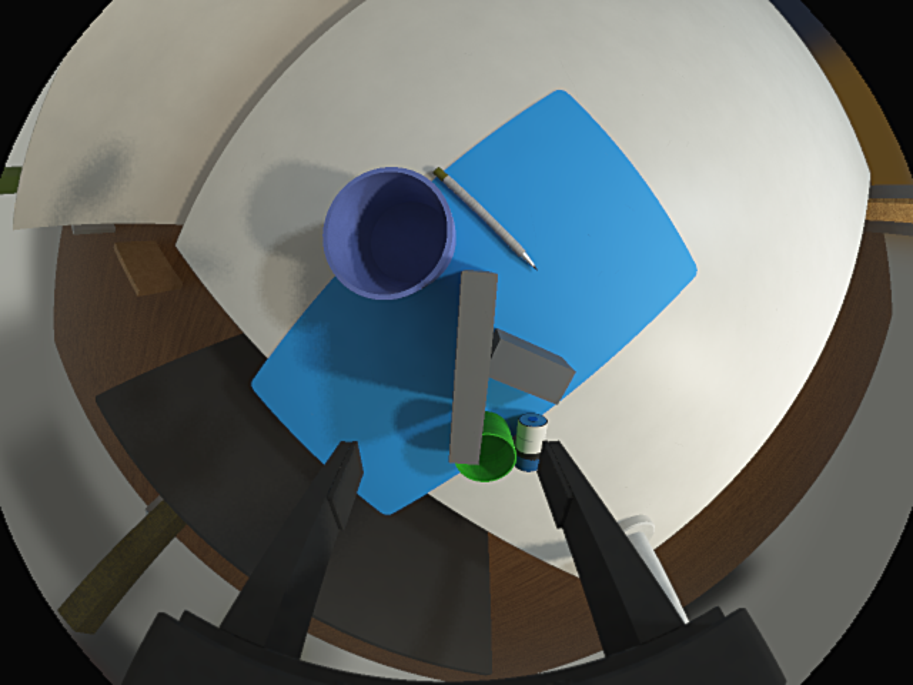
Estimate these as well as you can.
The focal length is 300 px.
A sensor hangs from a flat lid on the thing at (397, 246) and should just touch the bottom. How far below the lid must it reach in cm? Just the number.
9.4
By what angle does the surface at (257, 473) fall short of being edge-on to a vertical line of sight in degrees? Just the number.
0
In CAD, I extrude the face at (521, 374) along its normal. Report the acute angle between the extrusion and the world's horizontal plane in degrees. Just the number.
90
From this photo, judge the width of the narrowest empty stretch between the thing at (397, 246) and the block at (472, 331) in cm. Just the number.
1.4
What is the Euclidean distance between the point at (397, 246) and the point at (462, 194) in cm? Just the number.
8.3
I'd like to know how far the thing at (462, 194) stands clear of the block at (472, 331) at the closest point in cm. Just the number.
3.2
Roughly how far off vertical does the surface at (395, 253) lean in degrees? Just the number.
90
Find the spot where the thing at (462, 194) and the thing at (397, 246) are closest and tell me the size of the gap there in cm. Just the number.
2.1
